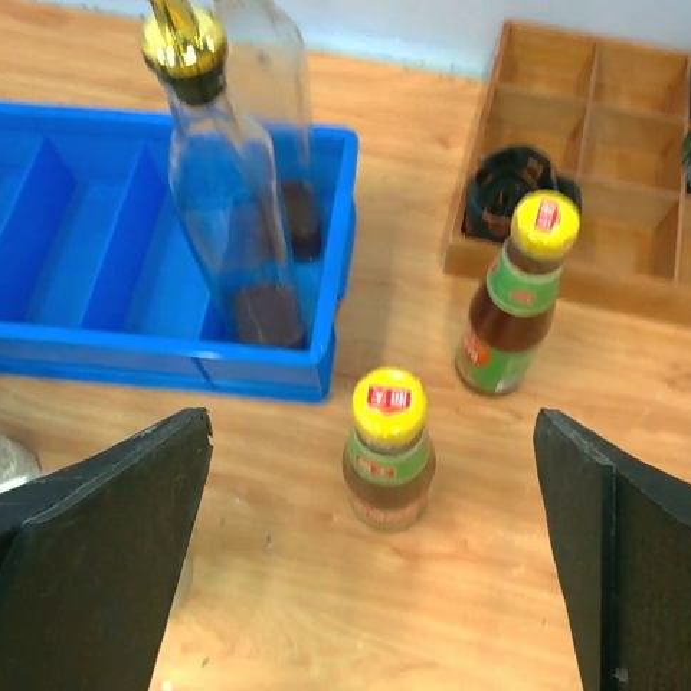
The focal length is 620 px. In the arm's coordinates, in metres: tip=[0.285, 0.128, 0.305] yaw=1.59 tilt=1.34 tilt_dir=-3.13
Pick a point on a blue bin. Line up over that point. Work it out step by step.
Blue bin: pixel (7, 267)
Going straight down, the gripper lands at: (379, 572)
Offset right in the image ≈ -0.284 m
Offset up in the image ≈ 0.211 m
Image right, in the arm's axes = (cos(yaw), sin(yaw)) = (cos(1.59), sin(1.59)) = (-0.019, 1.000)
Image up, in the arm's axes = (-sin(yaw), cos(yaw)) = (-1.000, -0.019)
Move = offset right × image right + offset up × image up = -0.284 × (-0.019, 1.000) + 0.211 × (-1.000, -0.019) = (-0.206, -0.288) m
Goal = tip + move = (0.285, 0.128) + (-0.206, -0.288) = (0.079, -0.160) m
Length of the move = √((-0.206)² + (-0.288)²) = 0.354 m
Lined up to begin with (within 0.02 m)? 0.354 ≥ 0.02, so no
